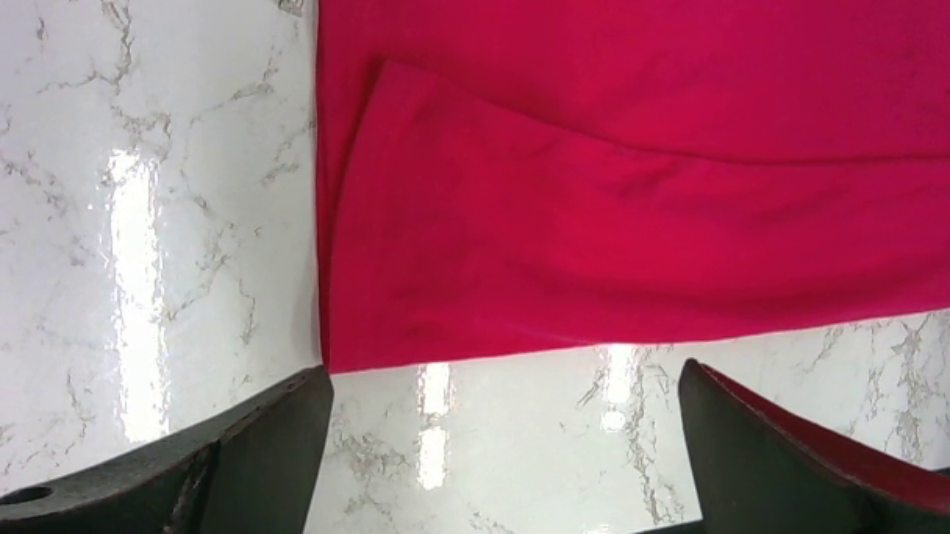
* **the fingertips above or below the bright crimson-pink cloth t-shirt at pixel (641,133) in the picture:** below
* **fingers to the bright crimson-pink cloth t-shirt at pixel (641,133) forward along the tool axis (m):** 0.194
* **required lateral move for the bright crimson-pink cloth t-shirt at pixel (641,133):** right
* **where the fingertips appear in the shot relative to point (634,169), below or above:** below
